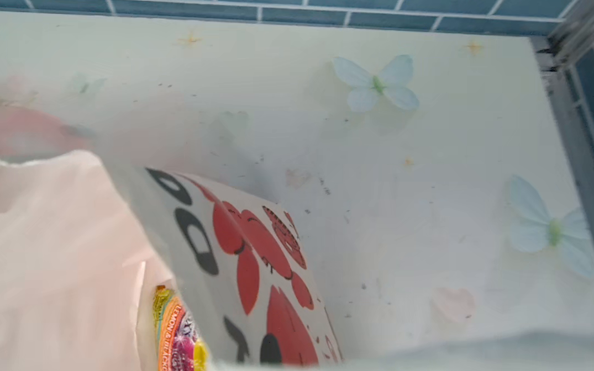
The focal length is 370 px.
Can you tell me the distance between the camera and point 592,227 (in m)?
0.485

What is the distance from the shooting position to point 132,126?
0.426 meters

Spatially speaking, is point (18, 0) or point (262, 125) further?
point (18, 0)

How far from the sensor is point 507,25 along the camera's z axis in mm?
562

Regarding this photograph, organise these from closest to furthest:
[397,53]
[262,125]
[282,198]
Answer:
[282,198], [262,125], [397,53]

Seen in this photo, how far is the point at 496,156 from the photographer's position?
469mm

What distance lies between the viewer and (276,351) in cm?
10.7

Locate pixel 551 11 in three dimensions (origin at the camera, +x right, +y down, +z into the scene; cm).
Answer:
(33.2, -21.8, 54.2)

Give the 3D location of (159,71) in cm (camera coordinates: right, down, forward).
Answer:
(-17.9, -13.8, 46.1)

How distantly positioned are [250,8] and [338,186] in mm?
276

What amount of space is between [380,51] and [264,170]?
0.228 metres

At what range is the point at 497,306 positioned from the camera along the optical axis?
40.2 cm

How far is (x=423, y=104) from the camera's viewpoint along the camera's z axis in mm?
486

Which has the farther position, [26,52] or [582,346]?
[26,52]

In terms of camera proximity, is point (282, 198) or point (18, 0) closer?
point (282, 198)

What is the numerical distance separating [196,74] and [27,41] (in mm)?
242

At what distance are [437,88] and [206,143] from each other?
11.74 inches

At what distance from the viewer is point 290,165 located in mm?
432

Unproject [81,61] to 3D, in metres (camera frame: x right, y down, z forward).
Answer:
(-0.285, -0.153, 0.453)

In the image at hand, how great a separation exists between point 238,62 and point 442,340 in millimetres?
371

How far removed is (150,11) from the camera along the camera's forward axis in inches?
20.37

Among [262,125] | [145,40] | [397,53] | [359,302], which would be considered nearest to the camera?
[359,302]

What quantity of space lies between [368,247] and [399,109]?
17.2 centimetres
